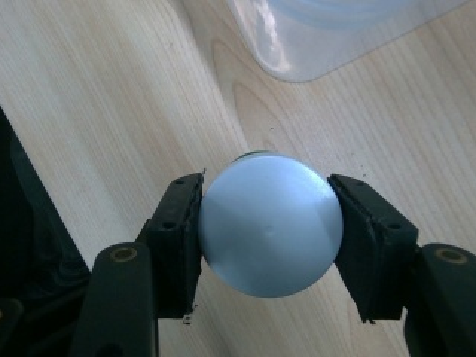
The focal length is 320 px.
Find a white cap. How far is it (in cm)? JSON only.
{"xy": [271, 217], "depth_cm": 8.2}
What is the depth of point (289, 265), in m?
0.08
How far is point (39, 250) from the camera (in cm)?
28.8
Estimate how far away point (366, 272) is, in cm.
7.5
